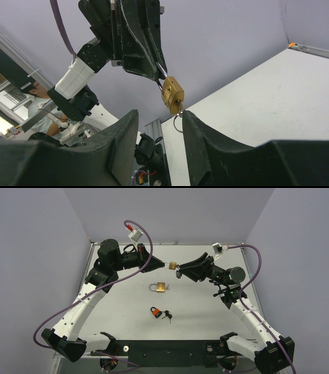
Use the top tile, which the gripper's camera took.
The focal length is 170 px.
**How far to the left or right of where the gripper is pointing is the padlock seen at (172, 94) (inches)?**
Probably 0.5 in right.

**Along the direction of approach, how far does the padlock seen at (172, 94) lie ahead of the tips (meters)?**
Approx. 0.018 m.

